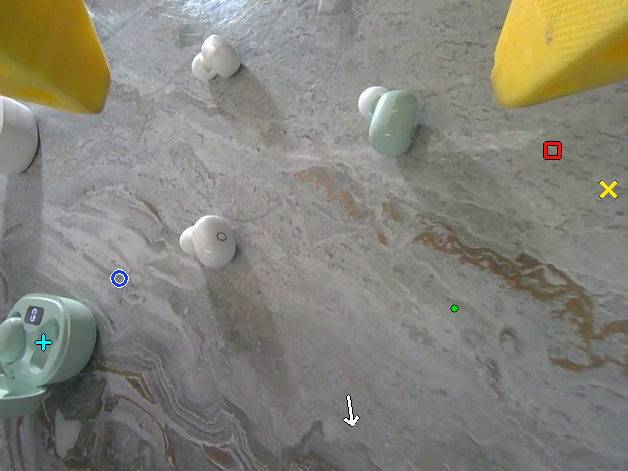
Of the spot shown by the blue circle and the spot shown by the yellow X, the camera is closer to the spot shown by the yellow X.
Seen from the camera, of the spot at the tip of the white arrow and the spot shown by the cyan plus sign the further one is the spot shown by the cyan plus sign.
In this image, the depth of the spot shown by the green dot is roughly 0.112 m.
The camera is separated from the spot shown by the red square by 0.109 m.
